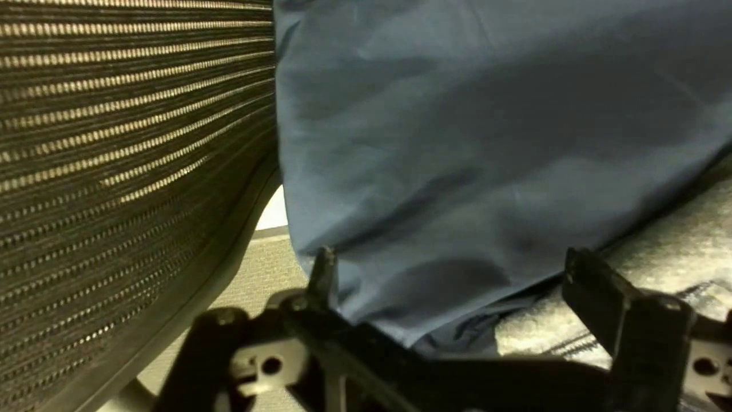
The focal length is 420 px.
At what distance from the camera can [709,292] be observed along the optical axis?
20.5 centimetres

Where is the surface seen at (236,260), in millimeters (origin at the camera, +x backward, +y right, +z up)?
(-248, -77, -32)

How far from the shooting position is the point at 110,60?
0.571 feet

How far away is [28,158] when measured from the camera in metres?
0.15

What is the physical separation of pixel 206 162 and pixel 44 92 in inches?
3.48

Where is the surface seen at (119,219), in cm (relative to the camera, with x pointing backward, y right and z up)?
(-18.6, -11.0, -0.6)

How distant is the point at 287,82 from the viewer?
209 millimetres

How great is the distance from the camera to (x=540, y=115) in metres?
0.19

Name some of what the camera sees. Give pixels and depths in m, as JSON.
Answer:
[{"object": "blue jacket", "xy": [458, 142], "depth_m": 0.198}, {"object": "chair", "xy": [159, 325], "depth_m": 0.204}]

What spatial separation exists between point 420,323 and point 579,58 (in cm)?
14.5

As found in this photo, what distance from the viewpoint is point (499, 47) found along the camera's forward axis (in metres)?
0.19

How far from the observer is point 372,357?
0.09 metres

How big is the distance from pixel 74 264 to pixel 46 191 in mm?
31

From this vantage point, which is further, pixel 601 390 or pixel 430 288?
pixel 430 288

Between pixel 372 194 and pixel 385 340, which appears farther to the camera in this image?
pixel 372 194

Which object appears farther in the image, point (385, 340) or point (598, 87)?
point (598, 87)

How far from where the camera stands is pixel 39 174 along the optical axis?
155 millimetres

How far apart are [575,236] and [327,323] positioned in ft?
0.47
